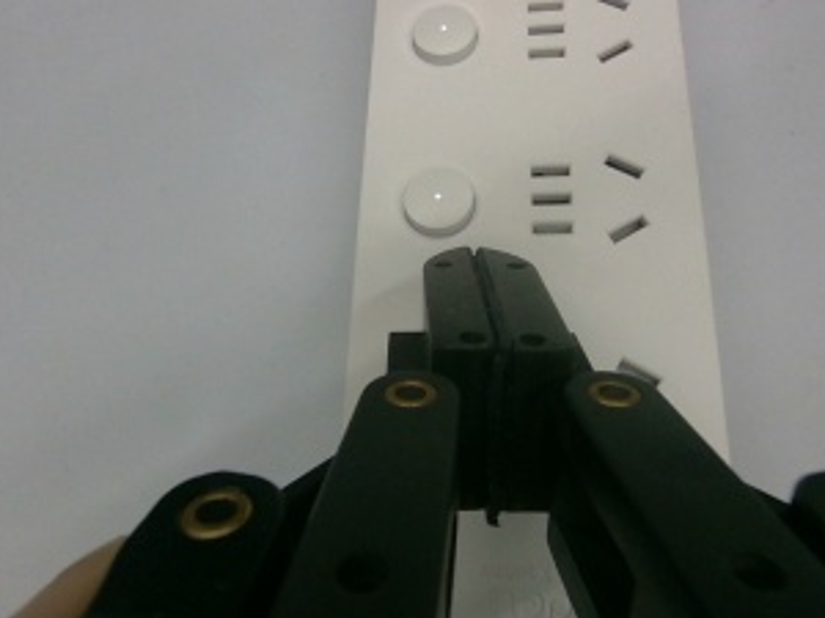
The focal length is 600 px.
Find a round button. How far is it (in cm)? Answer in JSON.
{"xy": [446, 34], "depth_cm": 13.6}
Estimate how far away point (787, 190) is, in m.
0.149
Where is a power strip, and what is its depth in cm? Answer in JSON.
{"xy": [532, 152], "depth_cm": 12.5}
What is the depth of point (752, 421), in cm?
13.3
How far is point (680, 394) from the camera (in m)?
0.107
